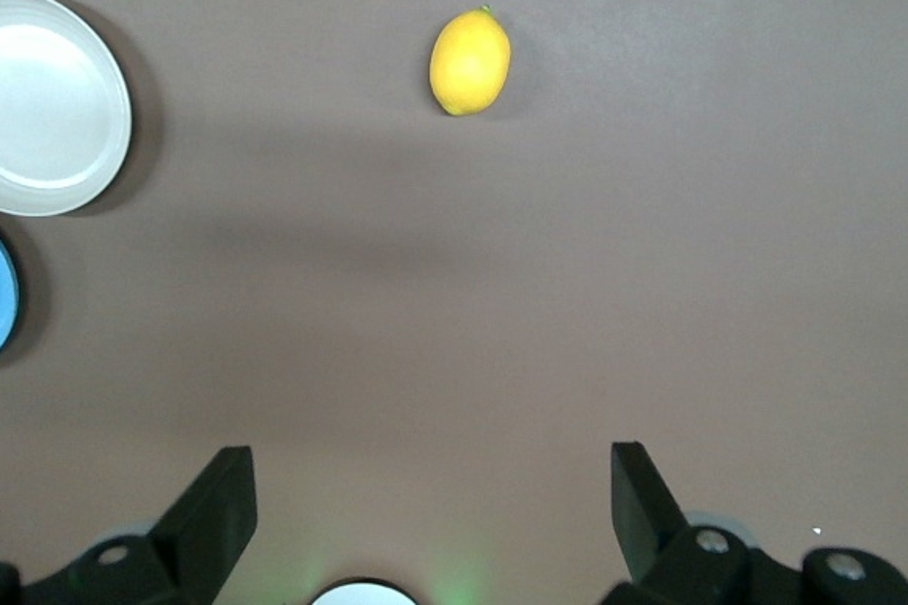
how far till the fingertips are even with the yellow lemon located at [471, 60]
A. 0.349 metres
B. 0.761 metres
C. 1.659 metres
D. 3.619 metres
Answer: A
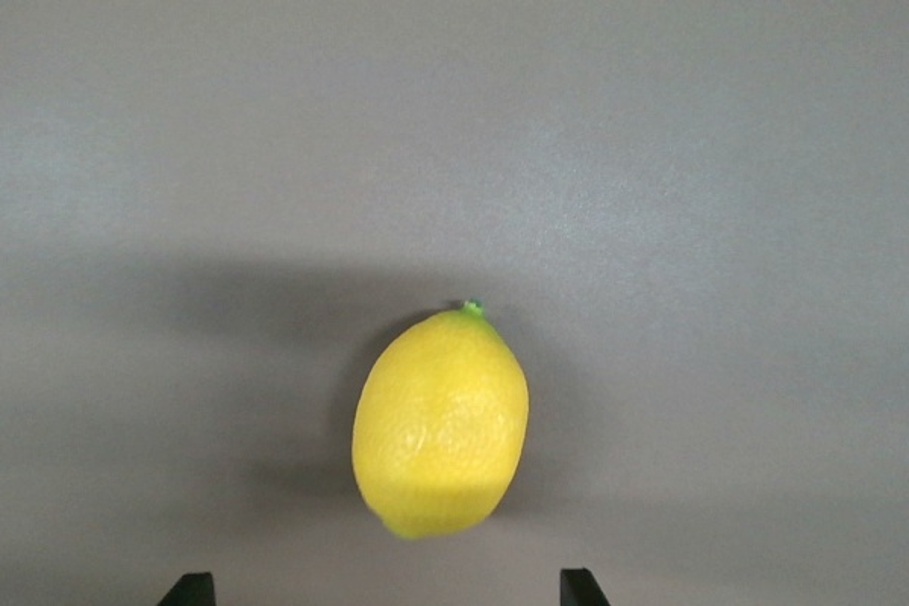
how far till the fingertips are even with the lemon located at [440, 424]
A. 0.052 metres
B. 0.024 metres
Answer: A
